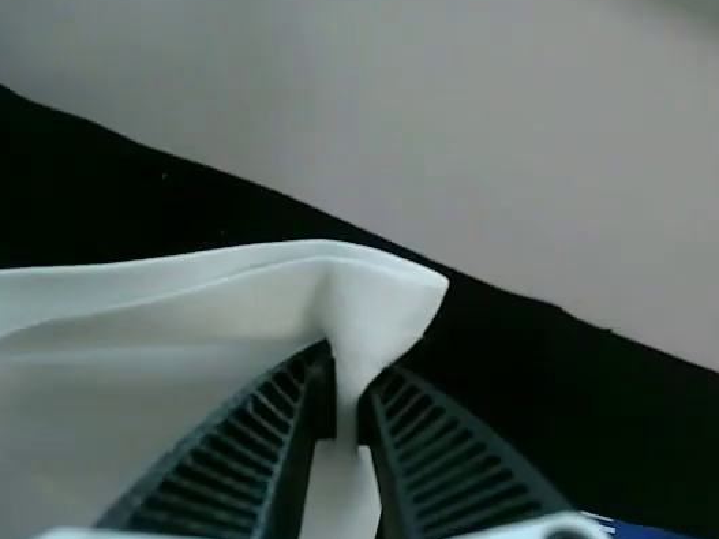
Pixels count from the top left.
Give me the range from the camera to the spot at pixel [412, 100]. I need it in cm. Format: JSON
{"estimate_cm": 32.5}
How far does the spot at pixel [569, 191] sit from the spot at pixel [596, 188], in cm? Format: JSON
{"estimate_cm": 1.4}
How far does the camera sit from the spot at pixel [534, 133], in cm? Format: JSON
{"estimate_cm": 31.8}
Checking: how far is the spot at pixel [568, 153] from my camera right now, in cm? Format: JSON
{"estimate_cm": 31.9}
I want to know how far the spot at pixel [569, 191] is from the camera. I need it in cm. Format: JSON
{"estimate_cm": 32.6}
Tell me how far into the scene the spot at pixel [452, 60] sits, measured from the camera. I need it in cm. Format: JSON
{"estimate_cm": 31.2}
